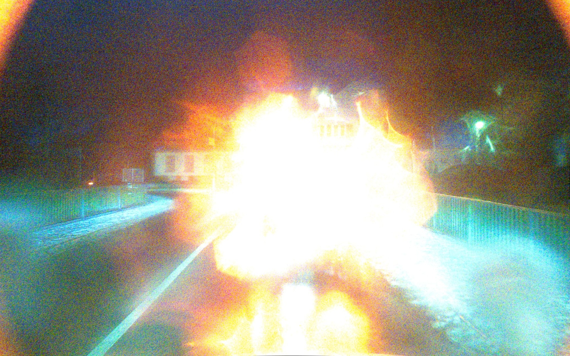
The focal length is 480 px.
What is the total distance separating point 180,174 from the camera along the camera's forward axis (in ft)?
180

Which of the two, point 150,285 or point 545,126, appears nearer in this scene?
point 150,285

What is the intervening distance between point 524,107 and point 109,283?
12.3m

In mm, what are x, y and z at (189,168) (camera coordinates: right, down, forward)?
(-11441, -710, 54872)

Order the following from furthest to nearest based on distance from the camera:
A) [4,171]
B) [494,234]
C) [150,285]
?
[4,171] → [494,234] → [150,285]

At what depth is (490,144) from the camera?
17.8 metres

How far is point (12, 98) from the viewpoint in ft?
81.3

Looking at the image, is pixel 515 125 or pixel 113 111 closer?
pixel 515 125

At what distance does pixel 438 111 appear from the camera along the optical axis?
19.5m

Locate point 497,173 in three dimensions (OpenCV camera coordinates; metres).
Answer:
(6.29, -0.03, 14.49)

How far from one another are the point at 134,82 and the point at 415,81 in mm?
70832

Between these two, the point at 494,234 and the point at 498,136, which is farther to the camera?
the point at 498,136

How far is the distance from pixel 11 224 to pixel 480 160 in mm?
13665

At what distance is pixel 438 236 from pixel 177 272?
6.00 metres

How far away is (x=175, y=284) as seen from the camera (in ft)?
21.6

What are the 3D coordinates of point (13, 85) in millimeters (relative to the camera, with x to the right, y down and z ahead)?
(-14390, -4453, 24943)

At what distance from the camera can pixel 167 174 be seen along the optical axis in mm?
55014

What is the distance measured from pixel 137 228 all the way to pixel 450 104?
12.8 m

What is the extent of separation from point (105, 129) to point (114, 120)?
2.12 metres

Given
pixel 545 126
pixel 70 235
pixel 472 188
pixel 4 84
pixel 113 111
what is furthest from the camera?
pixel 113 111

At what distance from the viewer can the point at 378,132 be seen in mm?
30612

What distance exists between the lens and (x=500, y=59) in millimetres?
14755

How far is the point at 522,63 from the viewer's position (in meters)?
16.7
